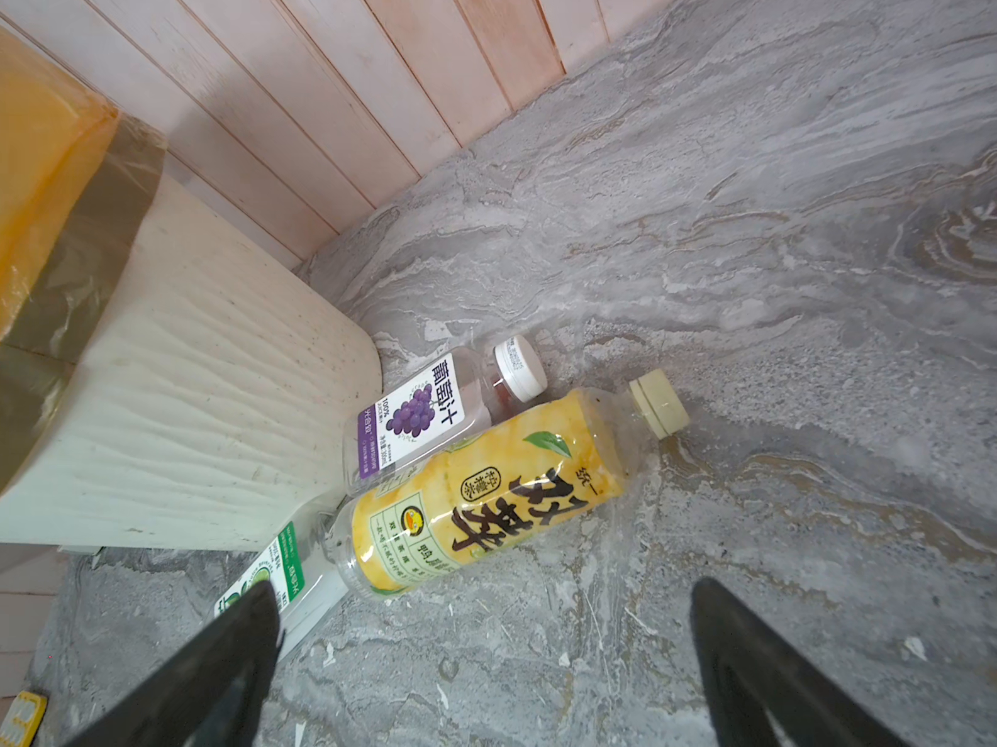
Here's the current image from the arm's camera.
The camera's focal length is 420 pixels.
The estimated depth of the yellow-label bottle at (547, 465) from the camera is 0.20 metres.
